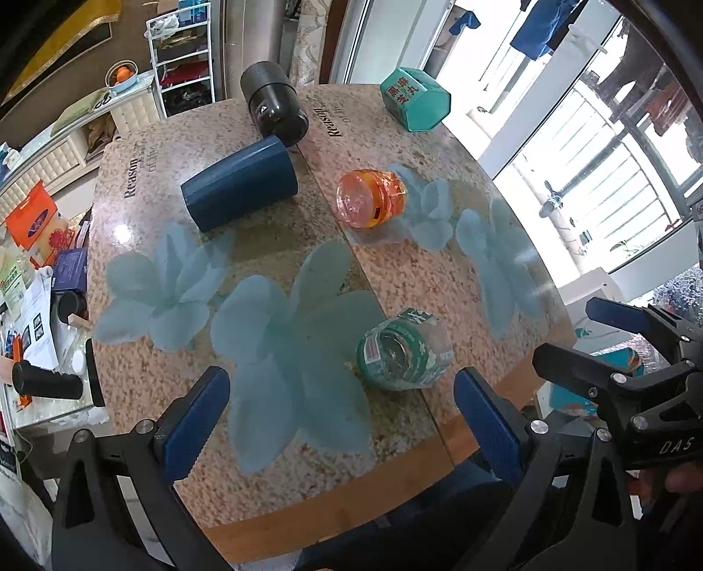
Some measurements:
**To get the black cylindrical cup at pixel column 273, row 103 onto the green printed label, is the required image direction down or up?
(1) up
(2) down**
2

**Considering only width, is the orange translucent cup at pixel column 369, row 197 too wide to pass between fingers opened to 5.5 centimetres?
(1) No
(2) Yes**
2

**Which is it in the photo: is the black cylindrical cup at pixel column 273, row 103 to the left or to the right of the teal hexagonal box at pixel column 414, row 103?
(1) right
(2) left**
2

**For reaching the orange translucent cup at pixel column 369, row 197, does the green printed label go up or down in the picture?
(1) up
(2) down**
1

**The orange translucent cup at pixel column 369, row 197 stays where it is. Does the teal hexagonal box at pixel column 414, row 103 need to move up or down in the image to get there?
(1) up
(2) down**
2

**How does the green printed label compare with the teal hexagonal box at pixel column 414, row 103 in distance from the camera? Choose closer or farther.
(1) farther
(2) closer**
2

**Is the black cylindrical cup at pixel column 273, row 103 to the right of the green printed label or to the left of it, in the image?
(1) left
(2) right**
1

